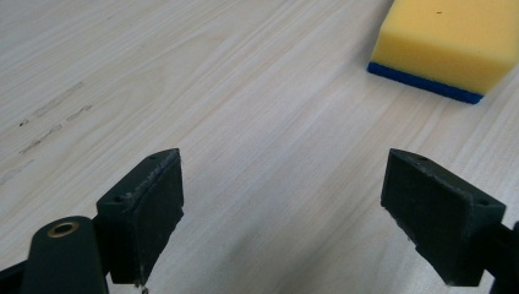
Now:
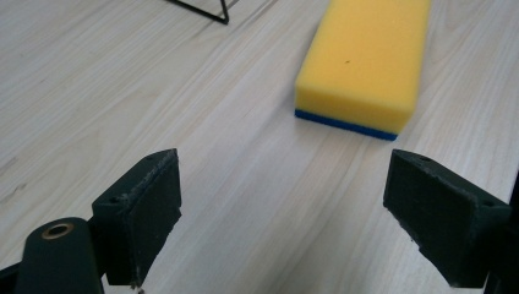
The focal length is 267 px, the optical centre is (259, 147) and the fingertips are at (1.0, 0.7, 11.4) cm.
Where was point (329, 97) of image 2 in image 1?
[416, 46]
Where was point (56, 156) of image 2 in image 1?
[121, 84]
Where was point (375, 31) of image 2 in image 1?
out of view
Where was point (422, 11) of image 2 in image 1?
out of view
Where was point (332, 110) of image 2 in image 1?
[413, 64]
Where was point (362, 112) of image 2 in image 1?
[450, 65]
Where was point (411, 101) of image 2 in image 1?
[514, 53]
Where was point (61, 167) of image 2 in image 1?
[126, 94]
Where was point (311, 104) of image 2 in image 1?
[390, 56]
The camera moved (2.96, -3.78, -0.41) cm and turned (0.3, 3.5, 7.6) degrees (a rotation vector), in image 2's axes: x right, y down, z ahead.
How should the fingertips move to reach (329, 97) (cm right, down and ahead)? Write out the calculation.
Match in image 1: (416, 46)
Lens distortion: small
Corrected for the turn = (416, 46) rotated by (-0.3, -3.5, -7.6) degrees = (381, 33)
Parallax in y = 33 - 97 = -64 px
Pixels from centre = 33 - 147 = -114 px
Depth = (focal length * move down - pixels from centre * move ahead) / parallax = (267 * (-3.78) - (-114) * (-0.41)) / (-64) = (-1009.26 - 46.74) / (-64) = -1056 / (-64) = 16.5 cm
Right of the camera = (x - centre x) * depth / focal length = (329 - 259) * 16.5 / 267 = 4.3 cm
Down from the camera = (y - centre y) * depth / focal length = (97 - 147) * 16.5 / 267 = -3.1 cm
From the fingertips = (right, down, depth) - fingertips = (4.3, -3.1, 16.5) - (1.0, 0.7, 11.4) = (3.3, -3.8, 5.1) cm
Is that point where the fingertips would close? no
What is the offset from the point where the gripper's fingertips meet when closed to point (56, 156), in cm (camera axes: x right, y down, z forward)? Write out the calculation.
Match in image 1: (121, 84)
Lens distortion: small
Corrected for the turn = (121, 84) rotated by (-0.3, -3.5, -7.6) degrees = (92, 104)
Parallax in y = 104 - 156 = -52 px
Pixels from centre = 104 - 147 = -43 px
Depth = (focal length * move down - pixels from centre * move ahead) / parallax = (267 * (-3.78) - (-43) * (-0.41)) / (-52) = (-1009.26 - 17.63) / (-52) = -1026.89 / (-52) = 19.7 cm
Right of the camera = (x - centre x) * depth / focal length = (56 - 259) * 19.7 / 267 = -15.0 cm
Down from the camera = (y - centre y) * depth / focal length = (156 - 147) * 19.7 / 267 = 0.7 cm
From the fingertips = (right, down, depth) - fingertips = (-15.0, 0.7, 19.7) - (1.0, 0.7, 11.4) = (-16.0, 0.0, 8.3) cm
Is that point where the fingertips would close? no
